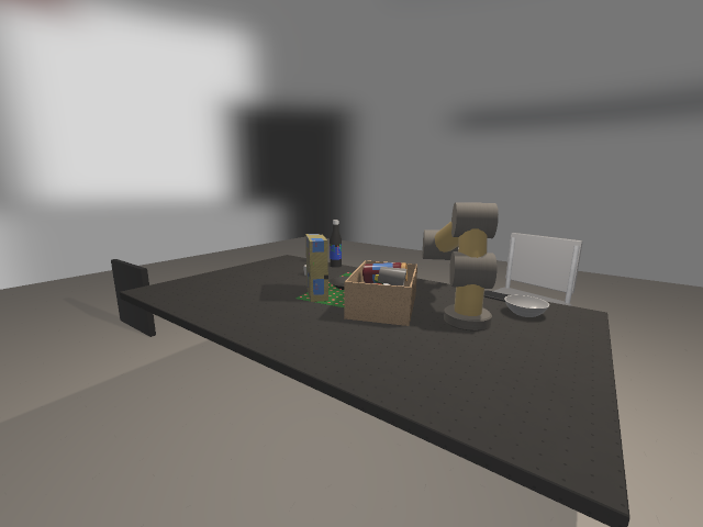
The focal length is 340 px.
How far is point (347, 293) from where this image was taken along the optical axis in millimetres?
1019

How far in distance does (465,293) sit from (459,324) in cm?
9.1

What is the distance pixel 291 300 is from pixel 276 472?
0.757 metres

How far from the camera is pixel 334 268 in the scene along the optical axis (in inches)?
65.31

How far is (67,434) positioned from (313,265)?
150.3cm

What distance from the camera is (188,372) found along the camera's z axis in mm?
2094

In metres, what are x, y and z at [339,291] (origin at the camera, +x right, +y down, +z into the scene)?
(-0.045, 0.109, 1.304)

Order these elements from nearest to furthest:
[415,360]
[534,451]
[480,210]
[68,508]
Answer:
[534,451], [415,360], [480,210], [68,508]

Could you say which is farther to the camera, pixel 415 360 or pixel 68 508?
pixel 68 508

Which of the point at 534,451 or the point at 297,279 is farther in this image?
the point at 297,279

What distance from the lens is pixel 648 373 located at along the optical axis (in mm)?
2144

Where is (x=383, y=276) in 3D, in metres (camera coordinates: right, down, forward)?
(0.103, 0.040, 1.061)

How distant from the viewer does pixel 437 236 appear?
1.133 metres

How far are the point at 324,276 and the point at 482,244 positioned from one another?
1.724ft

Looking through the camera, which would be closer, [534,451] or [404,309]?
[534,451]

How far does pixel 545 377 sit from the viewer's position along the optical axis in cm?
73.7

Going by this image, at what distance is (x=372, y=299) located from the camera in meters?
1.003

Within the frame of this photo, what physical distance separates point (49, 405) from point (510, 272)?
283.5cm

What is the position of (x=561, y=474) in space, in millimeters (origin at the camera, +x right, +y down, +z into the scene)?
(306, 308, 488)

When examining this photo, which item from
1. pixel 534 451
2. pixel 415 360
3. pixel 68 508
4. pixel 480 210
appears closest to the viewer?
pixel 534 451

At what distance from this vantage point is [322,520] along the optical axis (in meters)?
1.184

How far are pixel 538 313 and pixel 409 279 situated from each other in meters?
0.438

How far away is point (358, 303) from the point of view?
3.338ft
